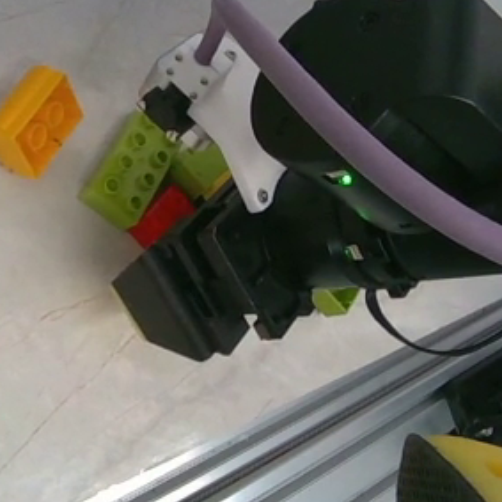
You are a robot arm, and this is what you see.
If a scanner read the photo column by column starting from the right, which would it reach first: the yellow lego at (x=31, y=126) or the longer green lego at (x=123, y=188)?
the longer green lego
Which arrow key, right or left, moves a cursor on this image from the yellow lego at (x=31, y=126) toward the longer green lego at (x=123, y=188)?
right
